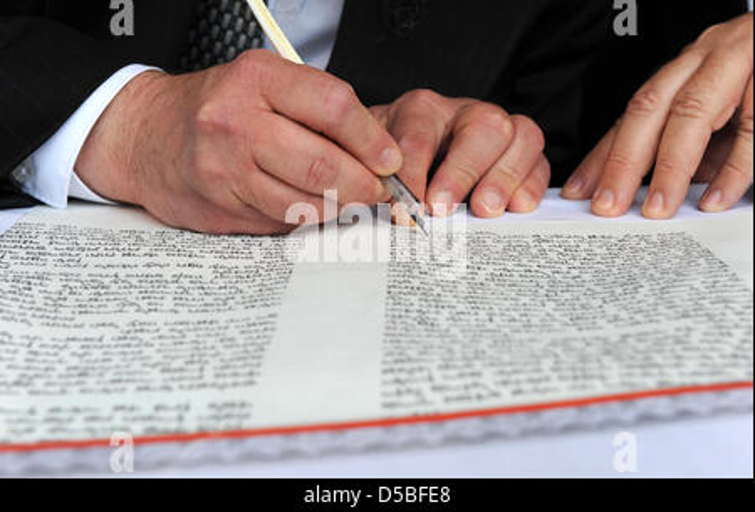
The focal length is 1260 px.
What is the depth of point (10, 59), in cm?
59.8
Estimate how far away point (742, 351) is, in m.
0.426
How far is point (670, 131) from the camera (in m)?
0.571
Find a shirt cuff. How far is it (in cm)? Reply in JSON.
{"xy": [67, 146], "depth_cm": 60.7}
